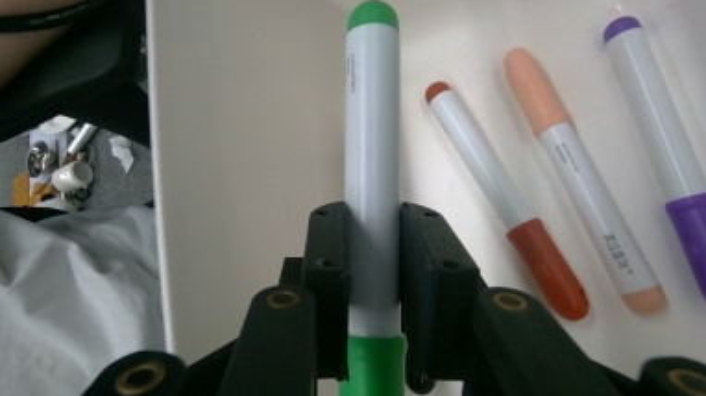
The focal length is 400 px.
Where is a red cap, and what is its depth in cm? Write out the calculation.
Location: (549, 271)
Edge pixels: (522, 226), (579, 317)
Size in the image = sqrt((579 - 522)^2 + (317 - 226)^2) = 107 px
Real size: about 4.6 cm
Distance = focal length * real size / size in the image = 400 * 4.6 / 107 = 17.2 cm
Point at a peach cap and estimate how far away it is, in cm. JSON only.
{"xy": [536, 91], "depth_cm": 19.3}
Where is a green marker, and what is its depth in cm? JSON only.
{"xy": [370, 169], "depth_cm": 9.0}
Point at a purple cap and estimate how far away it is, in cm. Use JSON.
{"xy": [697, 243], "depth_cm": 16.1}
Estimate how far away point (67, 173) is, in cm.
129.6
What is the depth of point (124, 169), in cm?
130.3
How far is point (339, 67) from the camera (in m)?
0.21
